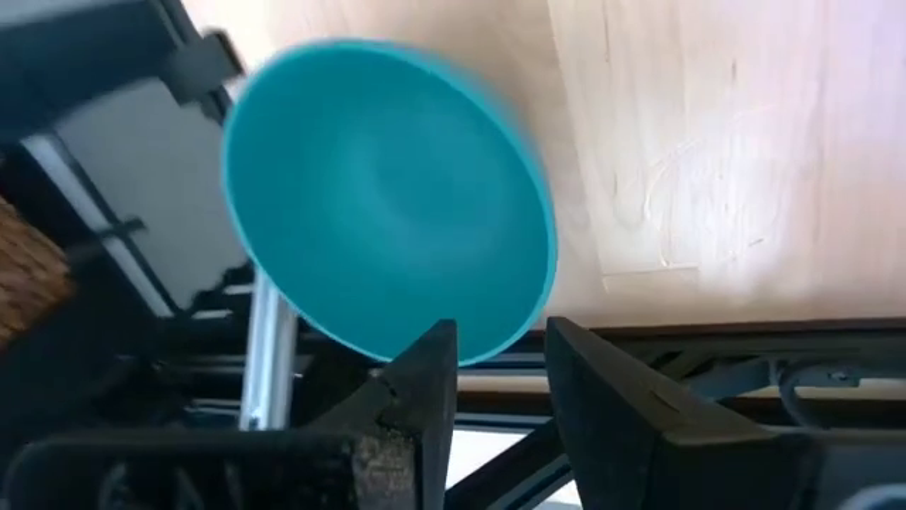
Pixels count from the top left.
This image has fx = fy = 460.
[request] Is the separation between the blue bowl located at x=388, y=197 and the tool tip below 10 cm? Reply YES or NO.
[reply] NO
